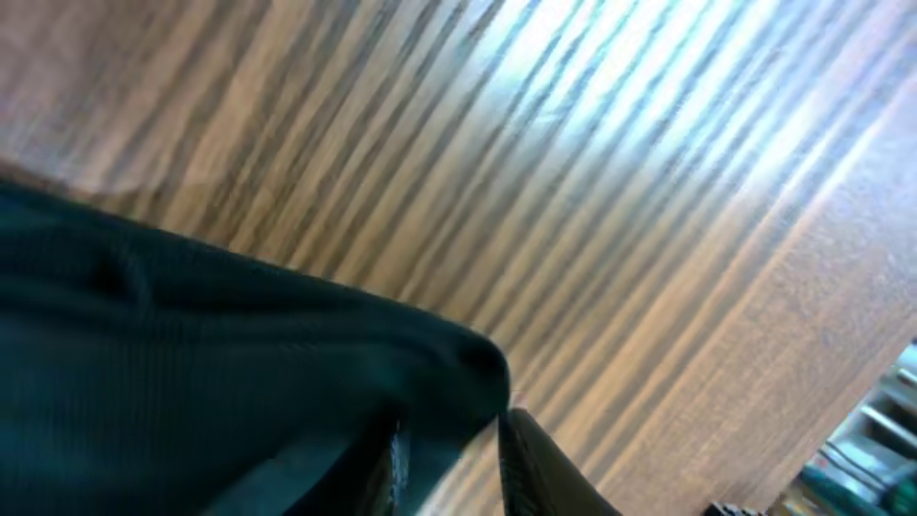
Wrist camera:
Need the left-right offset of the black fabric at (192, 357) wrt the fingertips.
Centering the tool tip on the black fabric at (192, 357) calls for a sideways translation of 4.4 cm left.
